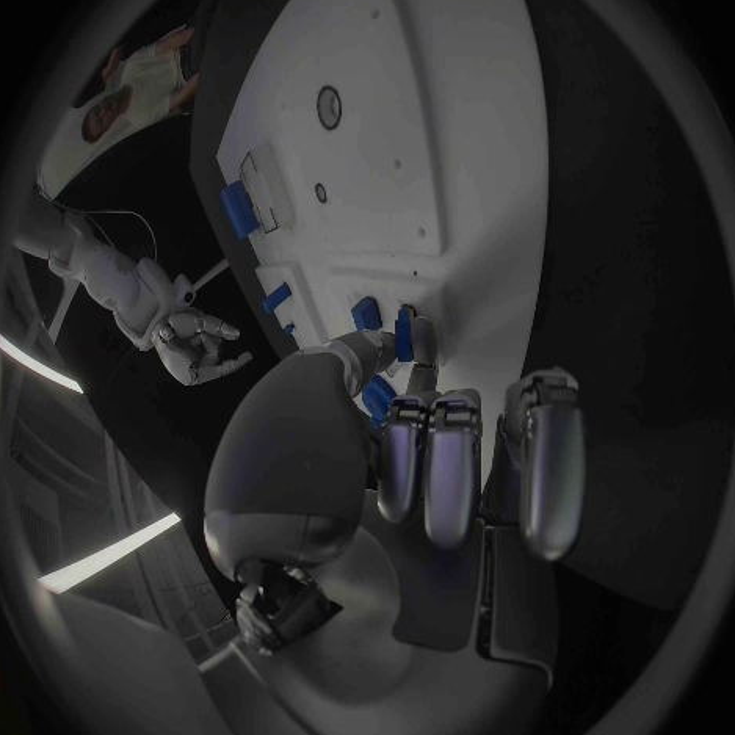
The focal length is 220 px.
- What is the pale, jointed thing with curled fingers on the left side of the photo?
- It is a robot arm with a hand.
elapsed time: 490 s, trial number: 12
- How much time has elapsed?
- 490 s
- Say the depth of the spot at [464, 182].
- About 0.08 m
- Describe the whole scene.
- A metallic robot hand reaches toward a white surface that has several blue pieces on it. Another robot arm is on the left, and a person in a light shirt is visible in the upper left corner. The surroundings are dark, with a couple of bright strips of light.
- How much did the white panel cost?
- The photo can't tell me that.
